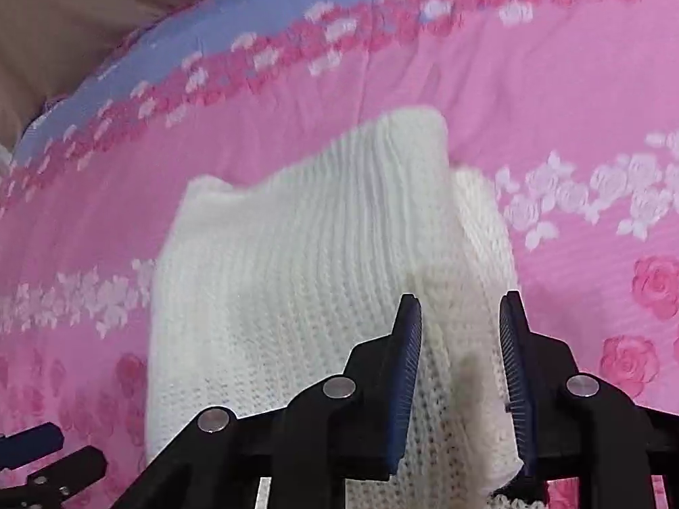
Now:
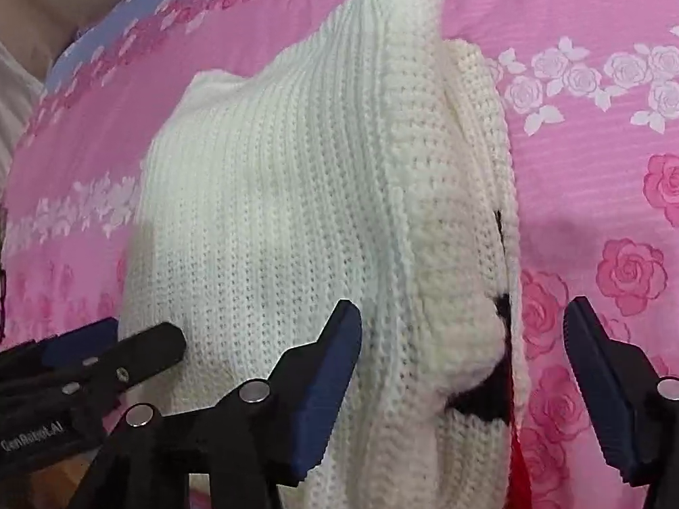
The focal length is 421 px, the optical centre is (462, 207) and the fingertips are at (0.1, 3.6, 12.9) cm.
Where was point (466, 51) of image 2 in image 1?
[470, 179]
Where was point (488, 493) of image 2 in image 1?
out of view
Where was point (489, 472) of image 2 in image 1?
out of view
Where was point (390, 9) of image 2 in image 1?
[407, 153]
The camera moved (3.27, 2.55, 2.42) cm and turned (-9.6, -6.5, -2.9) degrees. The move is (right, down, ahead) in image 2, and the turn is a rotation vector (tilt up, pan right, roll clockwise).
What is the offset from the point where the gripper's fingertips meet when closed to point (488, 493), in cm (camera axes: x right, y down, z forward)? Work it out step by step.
In image 1: out of view, so can't triangulate
Depth by eye ~ 12.4 cm
Right of the camera ~ 0.9 cm
Down from the camera ~ 10.2 cm
Offset = (right, down, depth) - fingertips = (0.9, 10.2, 12.4) - (0.1, 3.6, 12.9) = (0.8, 6.6, -0.5) cm
Between the fingers? no
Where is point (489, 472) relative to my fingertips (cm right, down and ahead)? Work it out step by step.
In image 1: out of view, so can't triangulate
Depth by eye ~ 12.6 cm
Right of the camera ~ 0.9 cm
Down from the camera ~ 9.3 cm
Offset = (right, down, depth) - fingertips = (0.9, 9.3, 12.6) - (0.1, 3.6, 12.9) = (0.8, 5.7, -0.3) cm
Between the fingers? no
